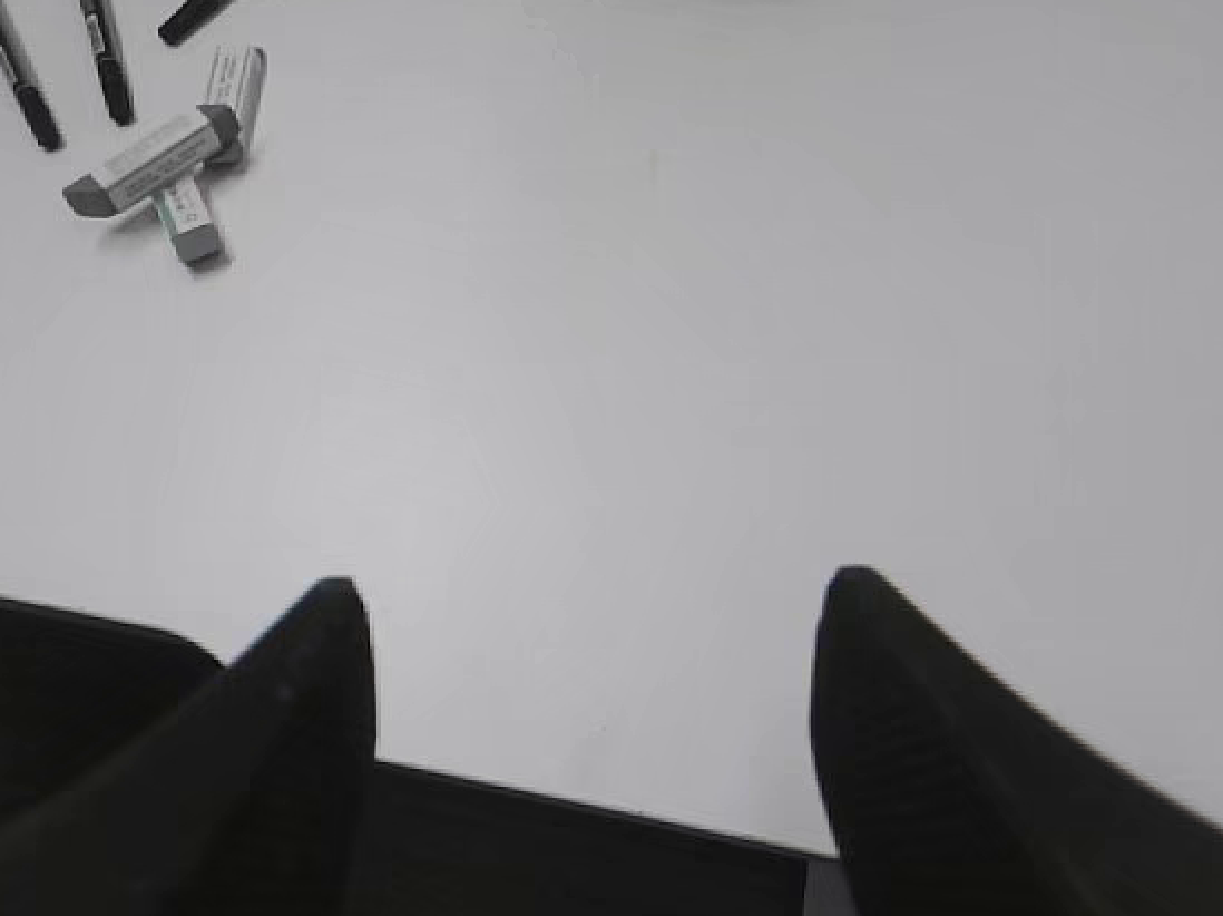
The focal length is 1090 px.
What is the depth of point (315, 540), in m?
0.350
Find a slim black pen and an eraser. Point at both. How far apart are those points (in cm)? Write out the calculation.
Slim black pen: at (183, 25), depth ≈ 44.8 cm
Eraser: at (152, 163), depth ≈ 39.0 cm
Difference in the image plane ≈ 7.1 cm
Depth difference = 44.8 − 39.0 = 5.8 cm
Total distance = √(difference in the image plane² + depth difference²) = √(7.1² + 5.8²) = 9.2 cm
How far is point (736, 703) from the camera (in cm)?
32.5
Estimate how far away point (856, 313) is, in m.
0.386
